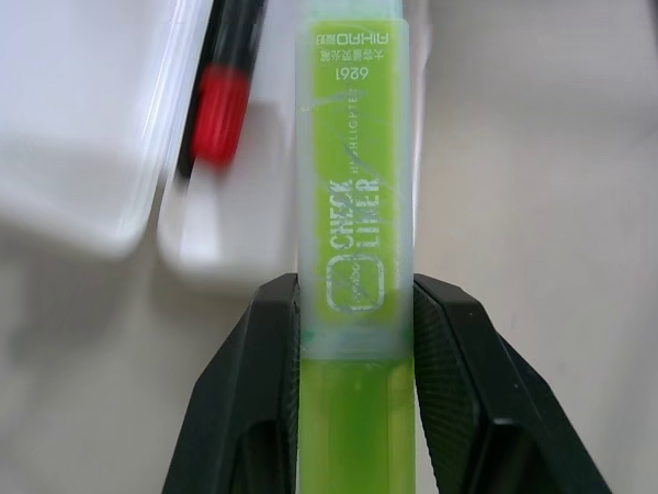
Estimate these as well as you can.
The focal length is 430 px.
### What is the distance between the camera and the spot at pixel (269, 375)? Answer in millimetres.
I'd estimate 61mm.

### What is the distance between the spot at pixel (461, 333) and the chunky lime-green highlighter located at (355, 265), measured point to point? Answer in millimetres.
My estimate is 25mm.

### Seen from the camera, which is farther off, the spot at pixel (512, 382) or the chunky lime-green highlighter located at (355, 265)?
It's the chunky lime-green highlighter located at (355, 265).

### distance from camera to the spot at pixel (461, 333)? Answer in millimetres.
The spot at pixel (461, 333) sits about 68mm away.

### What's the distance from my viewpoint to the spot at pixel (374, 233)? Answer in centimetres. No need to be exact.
It's 9cm away.

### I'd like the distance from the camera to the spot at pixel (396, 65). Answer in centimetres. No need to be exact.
The spot at pixel (396, 65) sits about 9cm away.

